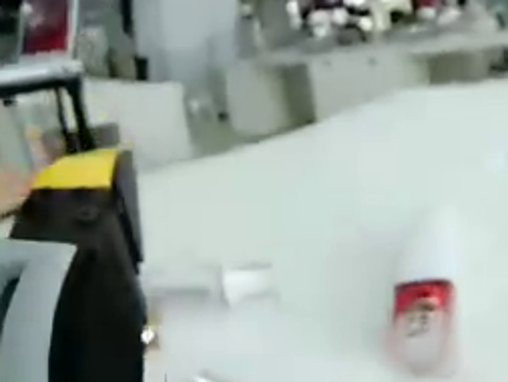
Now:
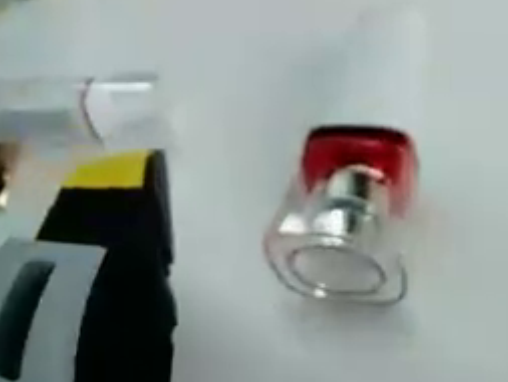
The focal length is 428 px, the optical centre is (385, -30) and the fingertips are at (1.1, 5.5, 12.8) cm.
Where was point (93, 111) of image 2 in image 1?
[228, 289]
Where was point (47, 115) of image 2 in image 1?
[189, 290]
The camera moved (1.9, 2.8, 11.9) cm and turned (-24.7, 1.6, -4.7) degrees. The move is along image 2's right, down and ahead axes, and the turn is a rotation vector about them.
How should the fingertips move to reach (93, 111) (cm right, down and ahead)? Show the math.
Same point in image 1: (228, 289)
Lens distortion: too large to triangulate
Estimated depth: about 16.8 cm
Right of the camera: about -14.6 cm
Down from the camera: about 7.1 cm
From the fingertips = (right, down, depth) - fingertips = (-14.6, 7.1, 16.8) - (1.1, 5.5, 12.8) = (-15.7, 1.6, 4.0) cm
Between the fingers? no
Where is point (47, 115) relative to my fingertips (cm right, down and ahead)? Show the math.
Same point in image 1: (189, 290)
Lens distortion: too large to triangulate
Estimated depth: about 15.7 cm
Right of the camera: about -17.2 cm
Down from the camera: about 7.4 cm
From the fingertips = (right, down, depth) - fingertips = (-17.2, 7.4, 15.7) - (1.1, 5.5, 12.8) = (-18.3, 1.9, 2.9) cm
Between the fingers? no
